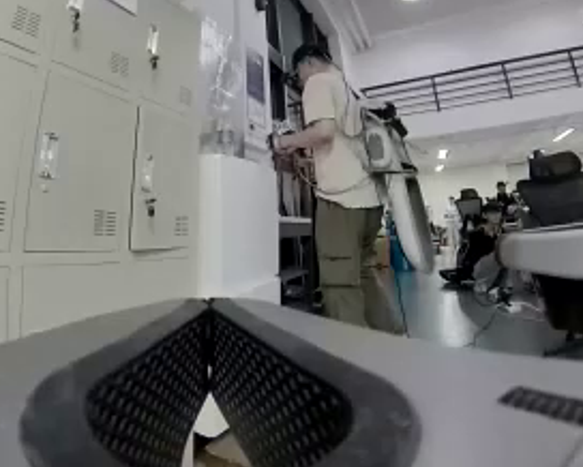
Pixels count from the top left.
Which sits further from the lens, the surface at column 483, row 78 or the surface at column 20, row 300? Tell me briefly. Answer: That would be the surface at column 483, row 78.
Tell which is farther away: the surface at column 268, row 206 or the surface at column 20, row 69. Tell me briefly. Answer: The surface at column 268, row 206, by depth.
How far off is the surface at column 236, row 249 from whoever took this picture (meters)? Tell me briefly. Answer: Approximately 1.24 m.
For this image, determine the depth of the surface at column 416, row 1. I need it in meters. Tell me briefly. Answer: Estimated at 5.20 m.
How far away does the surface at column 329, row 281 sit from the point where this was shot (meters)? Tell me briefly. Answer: Its depth is about 1.64 m.
